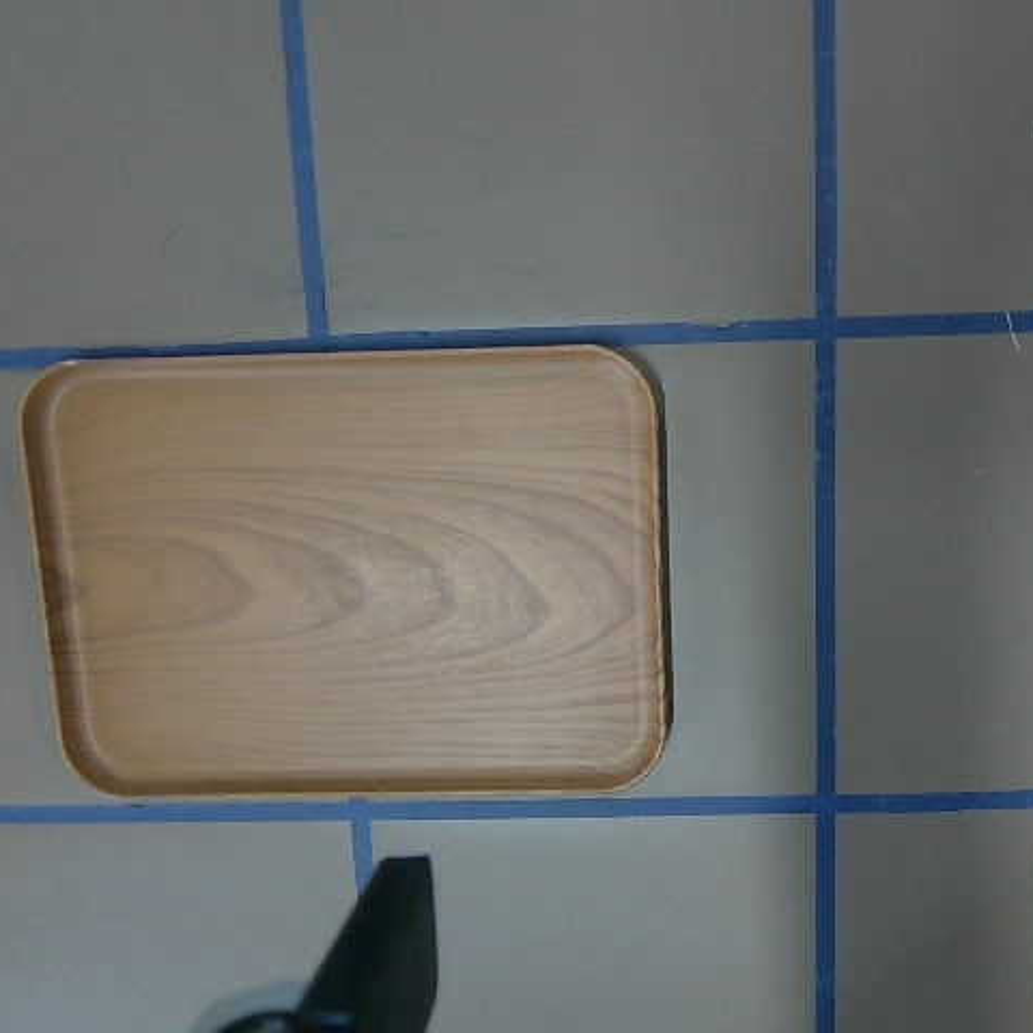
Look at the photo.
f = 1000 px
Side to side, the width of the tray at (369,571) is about 31.2 cm.
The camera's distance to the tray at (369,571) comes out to 50.1 cm.
